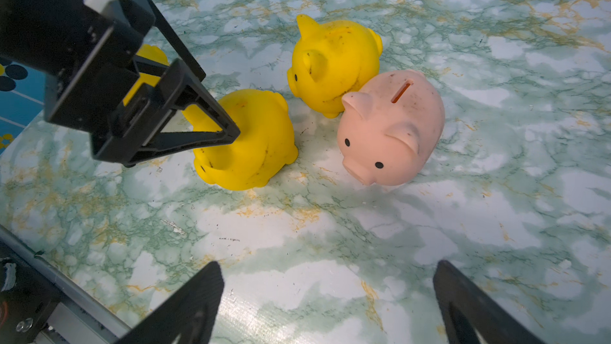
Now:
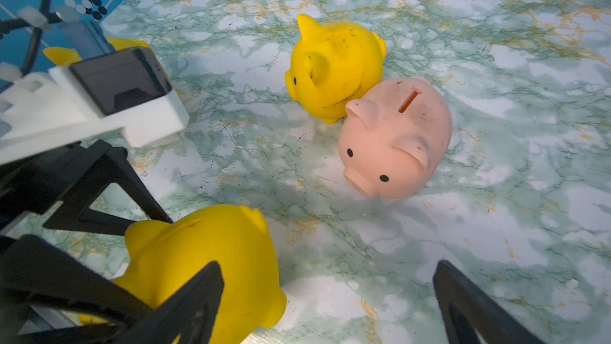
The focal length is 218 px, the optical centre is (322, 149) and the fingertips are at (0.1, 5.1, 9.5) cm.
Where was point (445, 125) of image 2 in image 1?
[436, 114]
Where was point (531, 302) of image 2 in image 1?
[525, 282]
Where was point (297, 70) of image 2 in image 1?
[298, 68]
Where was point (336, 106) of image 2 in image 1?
[335, 100]
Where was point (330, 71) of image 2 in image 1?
[328, 67]
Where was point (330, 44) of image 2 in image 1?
[328, 42]
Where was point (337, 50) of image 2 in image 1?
[334, 47]
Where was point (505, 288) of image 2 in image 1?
[499, 269]
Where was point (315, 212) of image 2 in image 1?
[318, 202]
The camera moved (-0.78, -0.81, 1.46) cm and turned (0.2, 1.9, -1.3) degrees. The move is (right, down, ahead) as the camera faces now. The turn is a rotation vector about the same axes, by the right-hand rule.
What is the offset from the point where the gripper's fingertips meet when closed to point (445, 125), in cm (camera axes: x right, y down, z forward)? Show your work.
Same point in image 1: (436, 114)
Lens distortion: small
Corrected for the turn = (436, 114) rotated by (-0.2, -1.9, 1.3) degrees = (428, 118)
Shift in x = 428 - 445 = -17 px
Pixels from centre = 428 - 322 = 106 px
Depth = (focal length * move right - pixels from centre * move ahead) / shift = (218 * (-0.78) - 106 * 1.46) / (-17) = (-170.04 - 154.76) / (-17) = -324.8 / (-17) = 19.1 cm
Right of the camera ≈ 10.8 cm
Down from the camera ≈ -1.9 cm
Offset = (right, down, depth) - fingertips = (10.8, -1.9, 19.1) - (0.1, 5.1, 9.5) = (10.7, -7.0, 9.6) cm
Between the fingers? no
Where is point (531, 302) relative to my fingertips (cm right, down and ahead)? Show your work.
Same point in image 1: (525, 282)
Lens distortion: small
Corrected for the turn = (525, 282) rotated by (-0.2, -1.9, 1.3) degrees = (509, 284)
Shift in x = 509 - 531 = -22 px
Pixels from centre = 509 - 322 = 187 px
Depth = (focal length * move right - pixels from centre * move ahead) / shift = (218 * (-0.78) - 187 * 1.46) / (-22) = (-170.04 - 273.02) / (-22) = -443.06 / (-22) = 20.1 cm
Right of the camera ≈ 19.3 cm
Down from the camera ≈ 13.3 cm
Offset = (right, down, depth) - fingertips = (19.3, 13.3, 20.1) - (0.1, 5.1, 9.5) = (19.2, 8.2, 10.6) cm
Between the fingers? no
